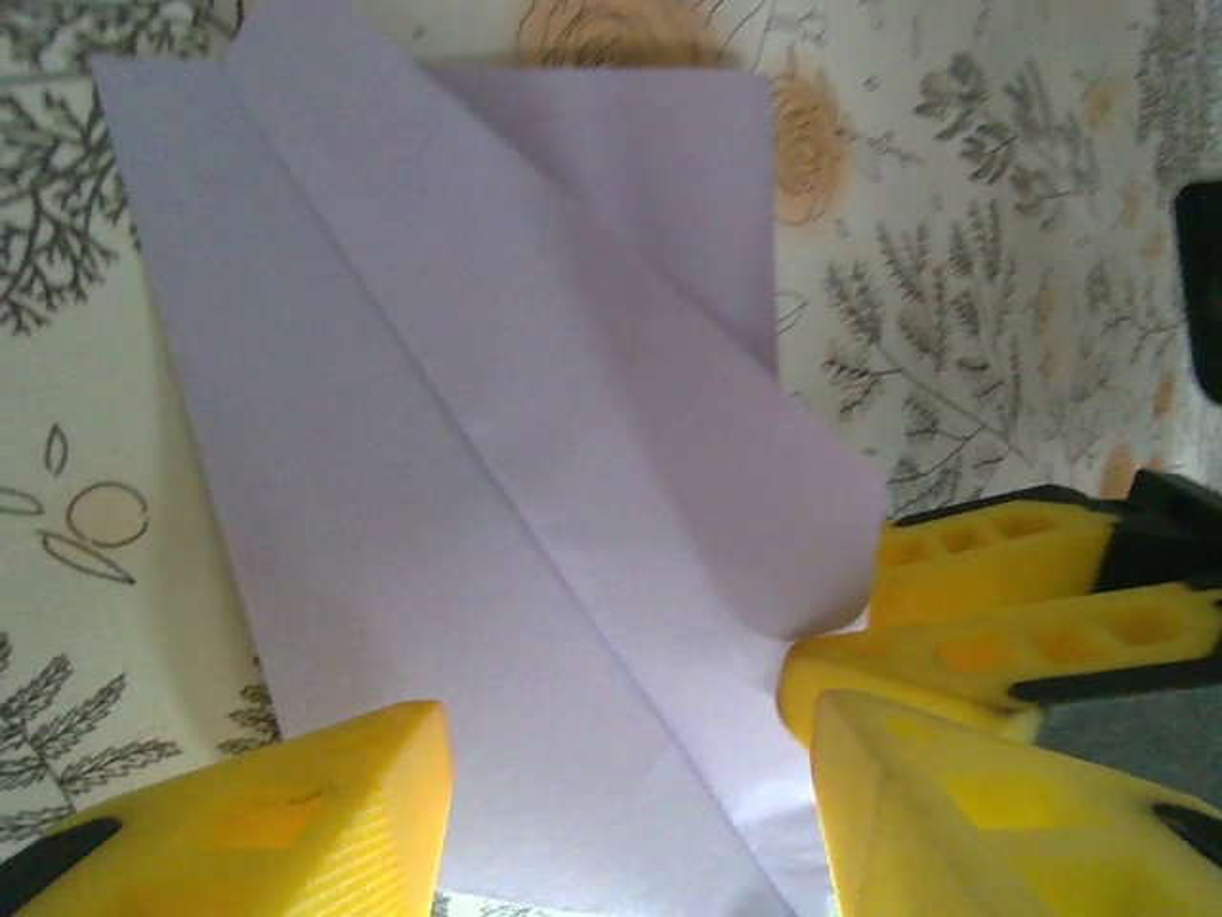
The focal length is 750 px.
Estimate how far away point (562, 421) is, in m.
0.113
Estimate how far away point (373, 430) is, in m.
0.098
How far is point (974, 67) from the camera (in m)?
0.174
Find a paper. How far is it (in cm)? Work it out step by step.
Location: (516, 495)
Edges: (271, 689), (657, 276)
Apparent span = √((657 − 271)² + (689 − 276)²) = 565 px
True span ≈ 8.0 cm
Depth = focal length × true span / apparent span = 750 × 8.0 / 565 = 10.6 cm
